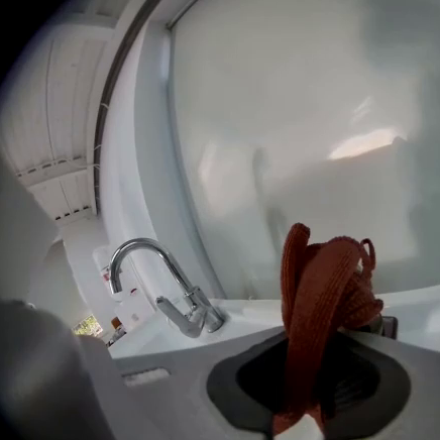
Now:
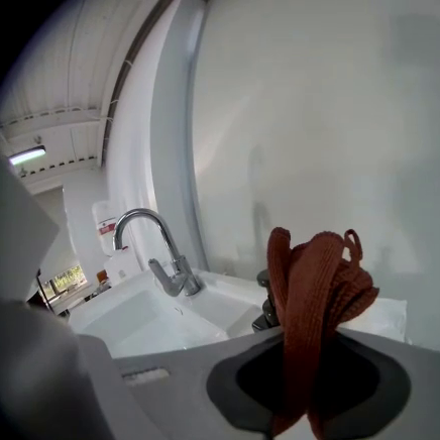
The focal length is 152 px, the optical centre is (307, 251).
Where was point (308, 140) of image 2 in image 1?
[315, 129]
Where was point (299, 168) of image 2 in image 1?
[311, 160]
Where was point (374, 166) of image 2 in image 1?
[395, 140]
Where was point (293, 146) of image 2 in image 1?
[299, 139]
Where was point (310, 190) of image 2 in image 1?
[330, 181]
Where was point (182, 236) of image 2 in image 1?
[191, 267]
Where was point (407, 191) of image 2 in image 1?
[435, 160]
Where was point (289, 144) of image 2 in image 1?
[294, 138]
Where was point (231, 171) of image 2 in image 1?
[233, 183]
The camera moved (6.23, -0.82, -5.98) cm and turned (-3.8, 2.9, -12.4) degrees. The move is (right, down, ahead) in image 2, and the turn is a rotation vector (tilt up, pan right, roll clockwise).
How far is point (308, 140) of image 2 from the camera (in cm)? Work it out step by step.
Match in image 1: (315, 129)
Lens distortion: too large to triangulate
Depth ≈ 32.9 cm
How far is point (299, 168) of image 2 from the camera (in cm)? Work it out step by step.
Match in image 1: (311, 160)
Lens distortion: too large to triangulate
Depth ≈ 36.2 cm
